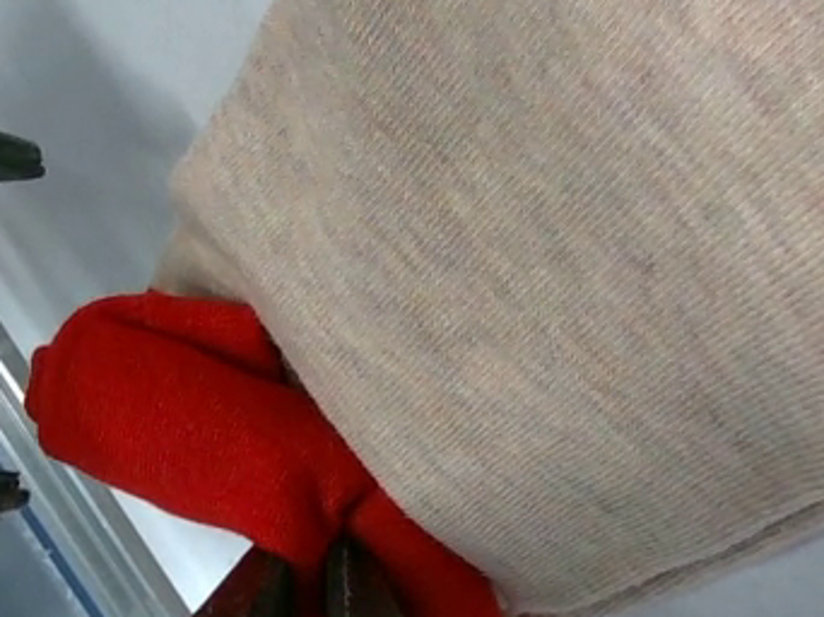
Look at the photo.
### Left or right of the gripper: the red cuff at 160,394? Tell me briefly.
Pretty sure it's left.

### Tell me the distance from the viewpoint to the beige fabric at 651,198. Report lengths in inches. Roughly is fine. Tell me briefly.
3 inches from the camera.

### Would you say the beige fabric is left or right of the gripper? Tell me briefly.
Right, judging by the image.

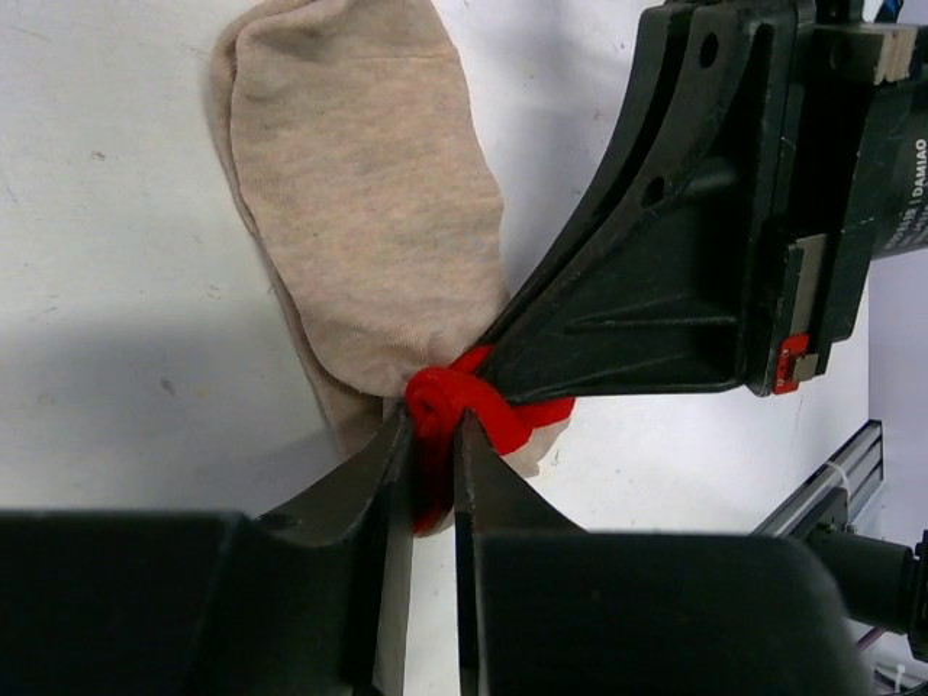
### Left or right of the gripper: the beige fabric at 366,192? Tell me briefly.
Pretty sure it's left.

### Tell me the distance from the viewpoint to the beige fabric. Report lengths in inches. Roughly is fine. Tell me briefly.
6 inches from the camera.

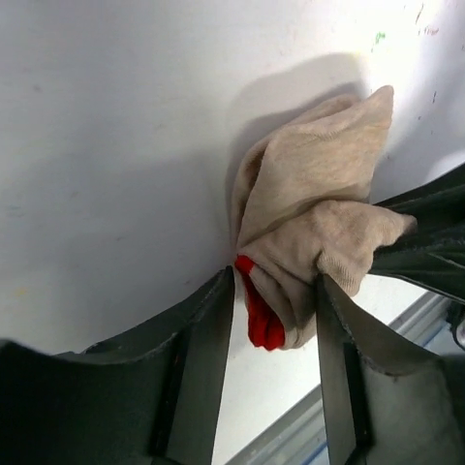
### Left or right of the gripper: the beige fabric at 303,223? Tell me briefly.
Pretty sure it's right.

### Tell me the distance from the viewpoint to the red cuff. Report lengths in inches. Roughly is fine. Tell me briefly.
6 inches from the camera.

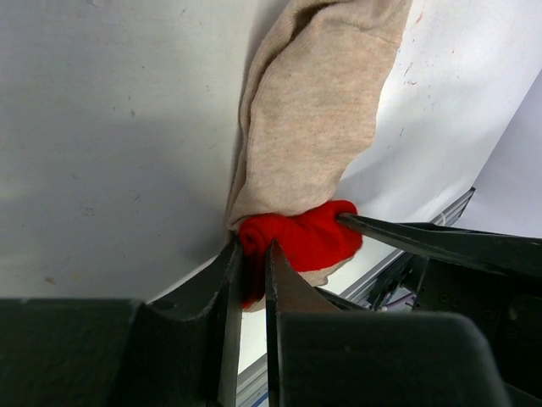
### Left or right of the gripper: the beige fabric at 323,63? Tell me briefly.
Pretty sure it's right.

### Tell me the distance from the viewpoint to the beige fabric at 323,63. Report lengths in inches. Roughly is fine. Tell me briefly.
5 inches from the camera.

